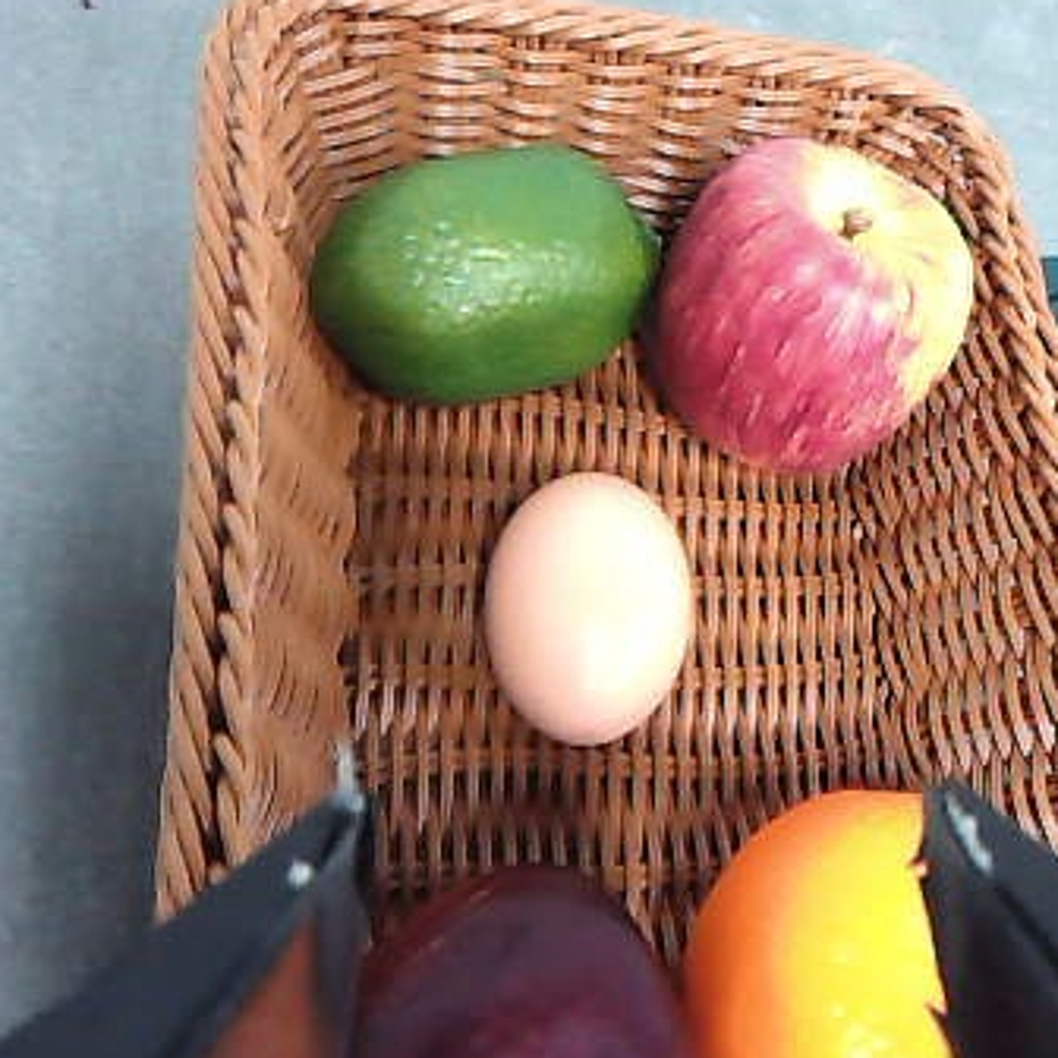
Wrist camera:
Leave the leftmost of the two items and take the other. Which one gets taken, the red-yellow apple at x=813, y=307 or the green fruit at x=483, y=275? the red-yellow apple
If the egg at x=590, y=599 were nudged slightly to the left from the camera's view, would the egg at x=590, y=599 and the red-yellow apple end up closer together or further apart? further apart
